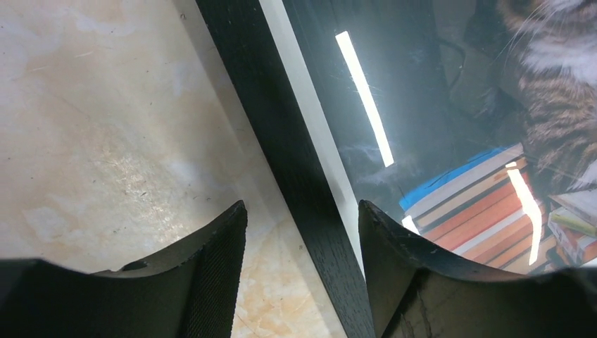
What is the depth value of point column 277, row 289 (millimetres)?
173
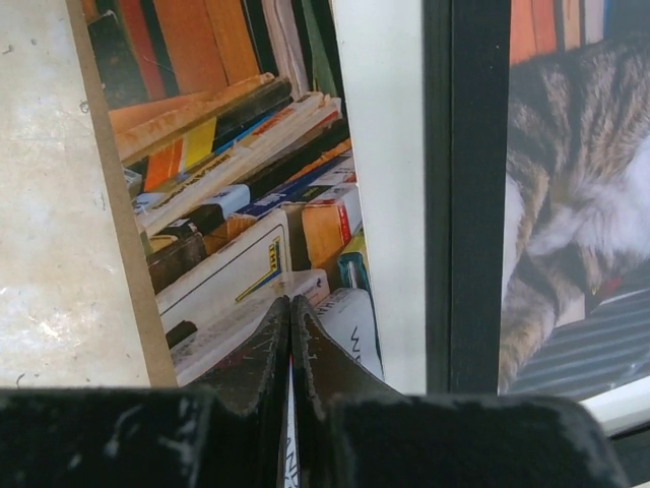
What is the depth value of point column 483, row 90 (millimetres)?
140
